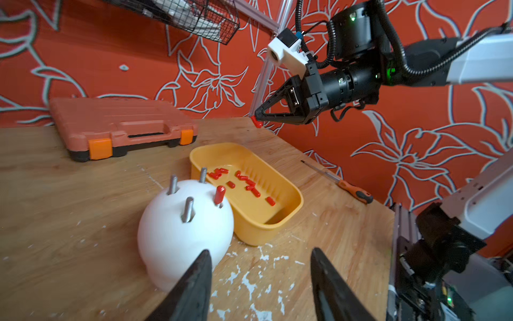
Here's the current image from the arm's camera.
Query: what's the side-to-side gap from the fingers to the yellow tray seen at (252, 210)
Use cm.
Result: 1.6 centimeters to the left
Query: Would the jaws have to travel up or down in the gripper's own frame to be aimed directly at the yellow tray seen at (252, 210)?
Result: down
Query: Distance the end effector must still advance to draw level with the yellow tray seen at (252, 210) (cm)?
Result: about 23.5 centimeters
